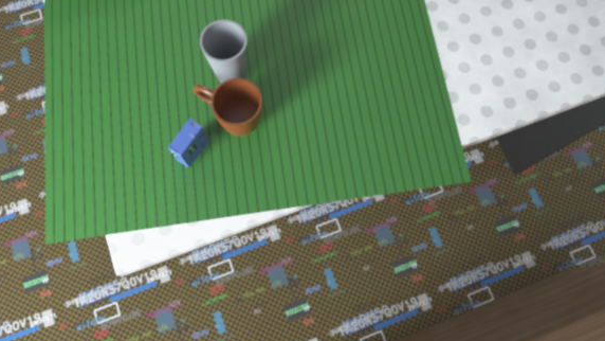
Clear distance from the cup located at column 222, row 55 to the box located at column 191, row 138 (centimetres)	8.4 centimeters
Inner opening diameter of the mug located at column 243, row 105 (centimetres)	6.9 centimeters
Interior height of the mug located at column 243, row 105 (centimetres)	6.2 centimeters
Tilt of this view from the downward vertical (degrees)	15°
